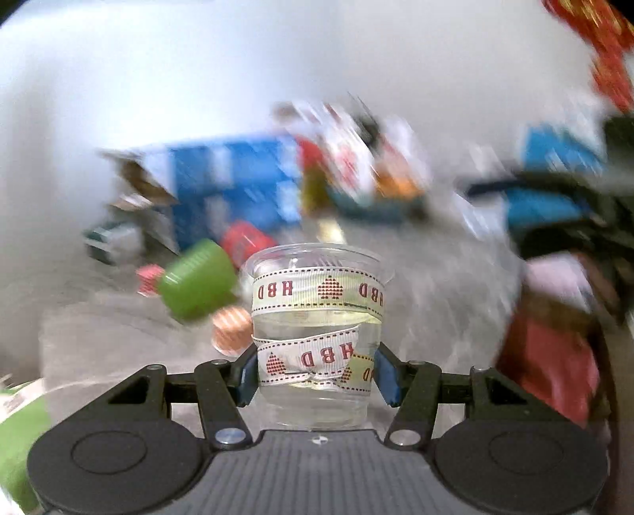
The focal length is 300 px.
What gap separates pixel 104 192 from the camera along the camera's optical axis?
0.535 meters

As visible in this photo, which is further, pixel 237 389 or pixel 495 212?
pixel 495 212

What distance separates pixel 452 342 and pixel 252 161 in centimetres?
48.2

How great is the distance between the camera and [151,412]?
0.204 feet

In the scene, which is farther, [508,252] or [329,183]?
[329,183]

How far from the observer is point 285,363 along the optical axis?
11.3cm

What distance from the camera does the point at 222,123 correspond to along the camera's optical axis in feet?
2.336

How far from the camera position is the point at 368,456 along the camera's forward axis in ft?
0.171

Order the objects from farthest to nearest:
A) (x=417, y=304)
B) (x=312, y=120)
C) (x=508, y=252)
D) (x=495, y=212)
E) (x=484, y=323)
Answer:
(x=312, y=120) > (x=495, y=212) > (x=508, y=252) > (x=417, y=304) > (x=484, y=323)

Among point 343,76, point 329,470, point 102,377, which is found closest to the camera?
point 329,470

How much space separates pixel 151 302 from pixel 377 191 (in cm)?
47.4

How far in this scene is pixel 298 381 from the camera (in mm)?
111

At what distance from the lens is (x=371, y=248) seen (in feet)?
1.663

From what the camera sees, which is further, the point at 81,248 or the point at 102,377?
the point at 81,248

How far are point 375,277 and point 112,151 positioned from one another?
698 mm

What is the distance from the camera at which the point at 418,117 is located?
34.45 inches

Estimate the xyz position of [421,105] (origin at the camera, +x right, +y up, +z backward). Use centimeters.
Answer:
(36.5, 61.7, -84.8)

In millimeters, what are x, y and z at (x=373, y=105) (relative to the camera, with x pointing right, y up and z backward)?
(218, 670, -960)

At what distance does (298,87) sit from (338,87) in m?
0.219

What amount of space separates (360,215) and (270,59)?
613 mm

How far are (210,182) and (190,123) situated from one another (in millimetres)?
309

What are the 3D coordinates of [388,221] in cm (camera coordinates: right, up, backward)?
(16.7, 14.1, -65.7)

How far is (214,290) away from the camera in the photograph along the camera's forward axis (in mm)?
331
